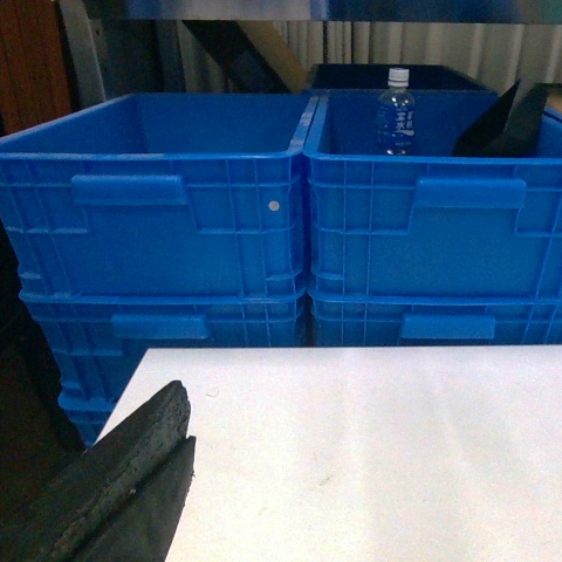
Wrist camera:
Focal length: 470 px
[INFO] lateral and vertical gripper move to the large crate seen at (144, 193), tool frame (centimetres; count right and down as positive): -19, 7
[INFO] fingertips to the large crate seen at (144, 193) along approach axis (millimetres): 351
